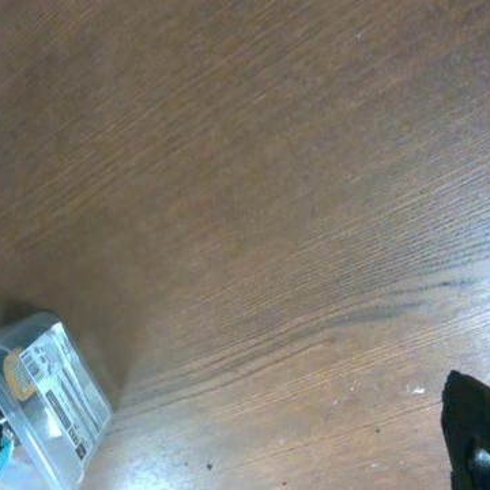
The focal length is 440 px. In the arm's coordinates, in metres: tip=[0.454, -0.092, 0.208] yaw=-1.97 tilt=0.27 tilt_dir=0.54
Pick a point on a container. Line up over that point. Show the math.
Container: at (23, 360)
Going straight down, the gripper lands at: (269, 213)
Error right in the image ≈ -0.150 m
Error up in the image ≈ -0.092 m
Image right, in the arm's axes = (cos(yaw), sin(yaw)) = (cos(-1.97), sin(-1.97)) = (-0.389, -0.921)
Image up, in the arm's axes = (-sin(yaw), cos(yaw)) = (0.921, -0.389)
Move = error right × image right + error up × image up = -0.150 × (-0.389, -0.921) + (-0.092) × (0.921, -0.389) = (-0.026, 0.174) m
New position = tip + move = (0.454, -0.092) + (-0.026, 0.174) = (0.428, 0.082) m
Length of the move = √((-0.026)² + 0.174²) = 0.176 m
Lined up to begin with (within 0.02 m)? 0.176 ≥ 0.02, so no
